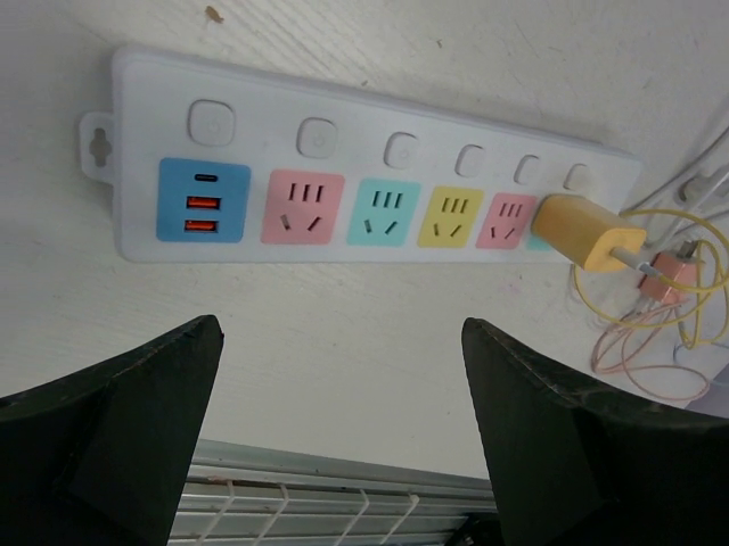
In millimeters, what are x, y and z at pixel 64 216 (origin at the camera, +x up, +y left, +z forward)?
(25, 121, 184)

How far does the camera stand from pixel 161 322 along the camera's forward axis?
0.228 metres

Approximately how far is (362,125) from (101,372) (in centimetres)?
13.8

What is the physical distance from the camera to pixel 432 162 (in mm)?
213

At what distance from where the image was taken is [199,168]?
0.549ft

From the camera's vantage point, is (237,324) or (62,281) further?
(237,324)

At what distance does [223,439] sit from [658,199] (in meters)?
0.385

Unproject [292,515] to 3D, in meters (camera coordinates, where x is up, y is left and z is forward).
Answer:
(-0.203, 0.054, 0.378)

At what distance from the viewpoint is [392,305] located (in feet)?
0.969

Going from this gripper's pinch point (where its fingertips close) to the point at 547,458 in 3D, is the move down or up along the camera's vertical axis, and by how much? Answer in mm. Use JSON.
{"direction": "down", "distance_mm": 18}

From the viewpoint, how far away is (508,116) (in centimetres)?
25.7

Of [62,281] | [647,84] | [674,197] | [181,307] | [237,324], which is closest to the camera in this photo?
[62,281]

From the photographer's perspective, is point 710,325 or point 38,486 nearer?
point 38,486

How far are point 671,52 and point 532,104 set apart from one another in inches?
4.50

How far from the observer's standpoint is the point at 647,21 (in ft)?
0.869

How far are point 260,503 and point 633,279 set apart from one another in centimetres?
38.8

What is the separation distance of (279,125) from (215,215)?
4.4 centimetres

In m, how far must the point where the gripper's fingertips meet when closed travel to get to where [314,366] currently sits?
0.152

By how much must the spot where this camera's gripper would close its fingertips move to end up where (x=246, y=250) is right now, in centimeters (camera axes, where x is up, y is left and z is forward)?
(2.8, 4.2, 4.4)

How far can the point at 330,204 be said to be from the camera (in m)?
0.200

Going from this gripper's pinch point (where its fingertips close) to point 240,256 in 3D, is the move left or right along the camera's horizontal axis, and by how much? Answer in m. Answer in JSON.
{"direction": "left", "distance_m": 0.045}

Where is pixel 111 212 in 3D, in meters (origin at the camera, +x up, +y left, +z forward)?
(0.028, 0.105, 0.191)

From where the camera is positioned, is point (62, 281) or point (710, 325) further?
point (710, 325)

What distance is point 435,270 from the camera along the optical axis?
296 millimetres

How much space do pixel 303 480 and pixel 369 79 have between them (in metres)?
0.308

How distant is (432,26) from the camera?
0.210 metres

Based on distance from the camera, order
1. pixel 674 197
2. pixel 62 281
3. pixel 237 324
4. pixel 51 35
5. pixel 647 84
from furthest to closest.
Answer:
pixel 674 197
pixel 647 84
pixel 237 324
pixel 62 281
pixel 51 35
